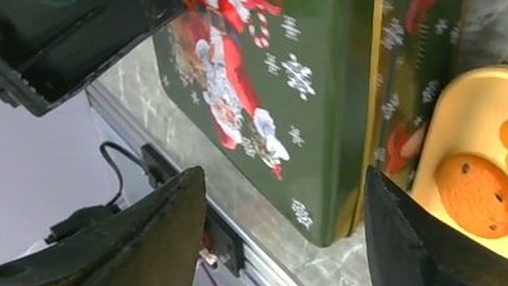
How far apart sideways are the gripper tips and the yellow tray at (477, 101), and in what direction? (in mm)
To line the gripper up with the yellow tray at (477, 101), it needs to move 78 mm to the right.

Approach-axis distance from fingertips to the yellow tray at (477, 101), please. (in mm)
The forward distance from the fingertips along the approach axis to the yellow tray at (477, 101) is 57 mm.

